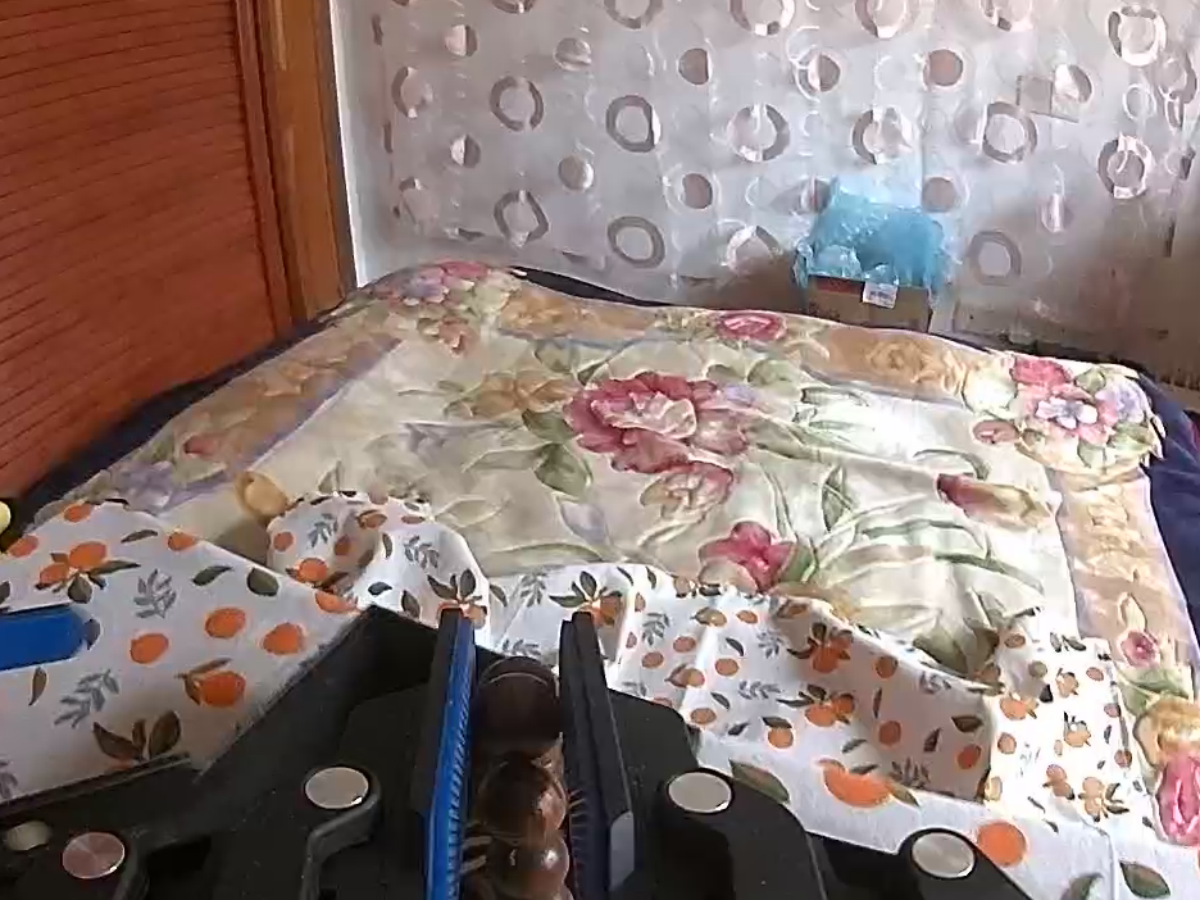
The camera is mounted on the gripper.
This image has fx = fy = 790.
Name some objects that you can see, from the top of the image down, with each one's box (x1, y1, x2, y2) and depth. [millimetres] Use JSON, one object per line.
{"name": "blue plastic bag", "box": [795, 178, 950, 296], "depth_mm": 1746}
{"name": "cardboard box", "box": [806, 274, 932, 331], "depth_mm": 1634}

